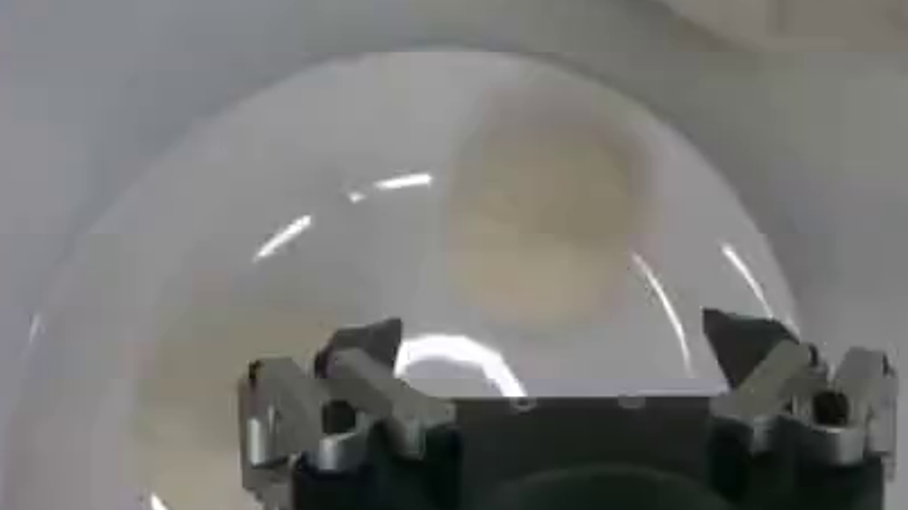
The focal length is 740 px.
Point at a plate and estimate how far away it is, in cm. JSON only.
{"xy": [451, 191], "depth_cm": 29.4}
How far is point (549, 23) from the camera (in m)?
0.317
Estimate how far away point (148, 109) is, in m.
0.277
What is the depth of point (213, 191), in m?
0.264
